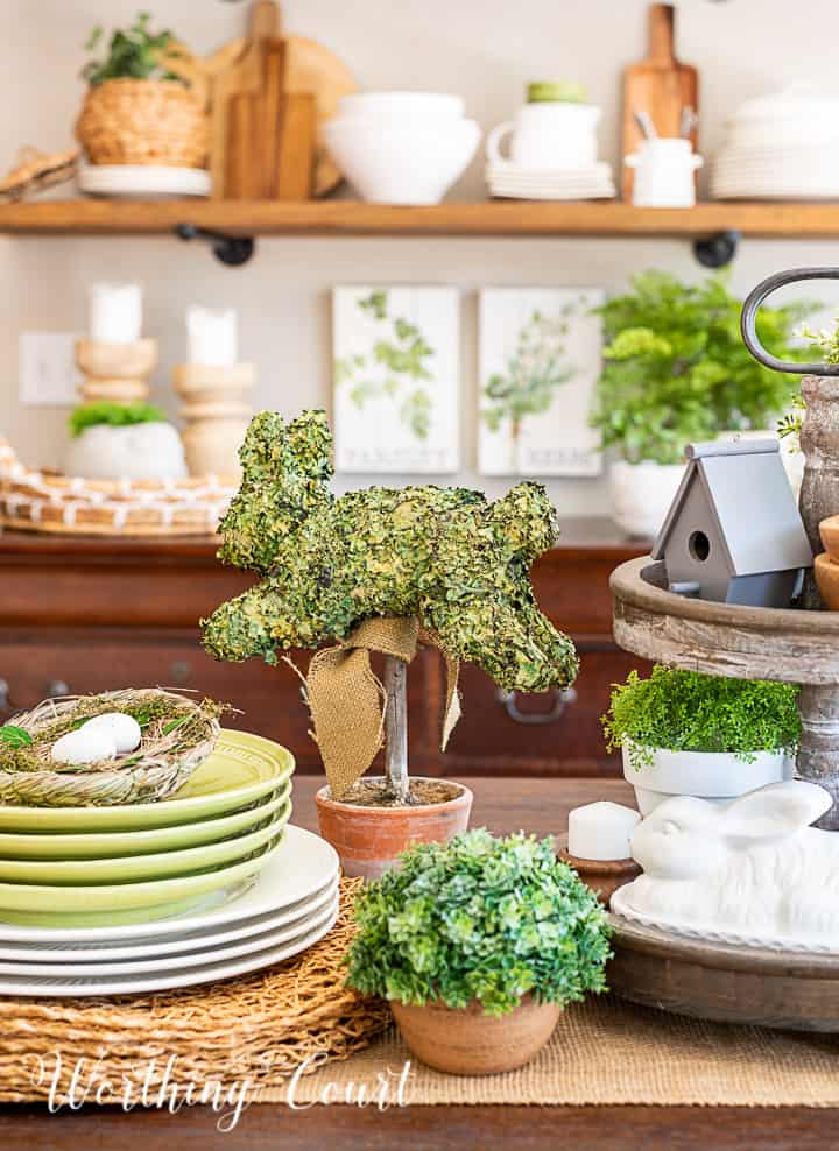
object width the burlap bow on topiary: 0.12 metres
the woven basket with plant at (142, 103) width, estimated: 0.20 metres
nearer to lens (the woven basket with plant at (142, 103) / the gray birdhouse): The gray birdhouse
